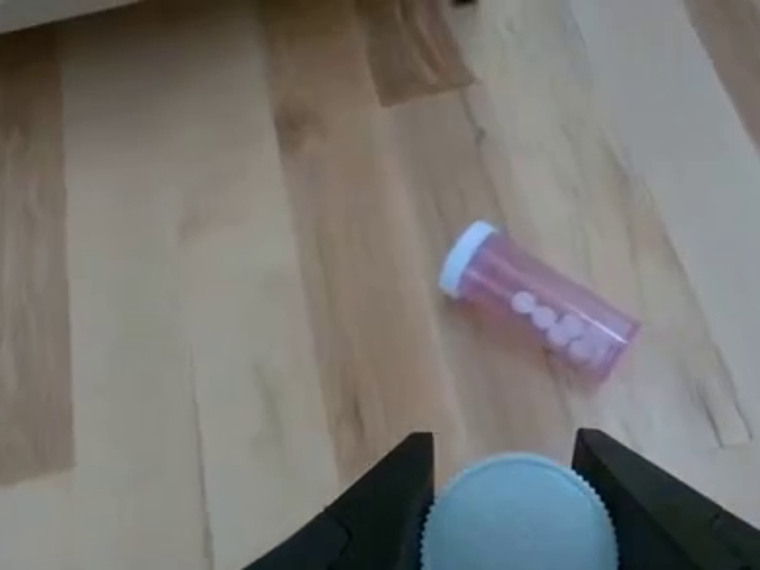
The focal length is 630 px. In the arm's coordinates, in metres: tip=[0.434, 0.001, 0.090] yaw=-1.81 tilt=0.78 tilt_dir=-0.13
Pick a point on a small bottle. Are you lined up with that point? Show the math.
Small bottle: pixel (518, 553)
Where the gripper would land, going straight down: (508, 532)
Gap right in the picture ~ 0.001 m
Gap up in the picture ~ -0.018 m
Picture right, in the arm's axes = (cos(yaw), sin(yaw)) = (cos(-1.81), sin(-1.81)) = (-0.237, -0.972)
Picture up, in the arm's axes = (-sin(yaw), cos(yaw)) = (0.972, -0.237)
Move = gap right * picture right + gap up * picture up = 0.001 * (-0.237, -0.972) + (-0.018) * (0.972, -0.237) = (-0.018, 0.003) m
Target = tip + move = (0.434, 0.001) + (-0.018, 0.003) = (0.416, 0.004) m
Distance to move = sqrt((-0.018)**2 + 0.003**2) = 0.018 m
Lined up (within 0.02 m)? 0.018 < 0.02, so yes
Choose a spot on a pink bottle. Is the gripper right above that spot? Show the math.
Pink bottle: pixel (539, 309)
Where the gripper would land, going straight down: (508, 532)
Gap right in the picture ~ 0.013 m
Gap up in the picture ~ 0.069 m
Picture right, in the arm's axes = (cos(yaw), sin(yaw)) = (cos(-1.81), sin(-1.81)) = (-0.237, -0.972)
Picture up, in the arm's axes = (-sin(yaw), cos(yaw)) = (0.972, -0.237)
Move = gap right * picture right + gap up * picture up = 0.013 * (-0.237, -0.972) + 0.069 * (0.972, -0.237) = (0.064, -0.029) m
Target = tip + move = (0.434, 0.001) + (0.064, -0.029) = (0.498, -0.028) m
Distance to move = sqrt(0.064**2 + (-0.029)**2) = 0.070 m
Lined up (within 0.02 m)? 0.070 >= 0.02, so no
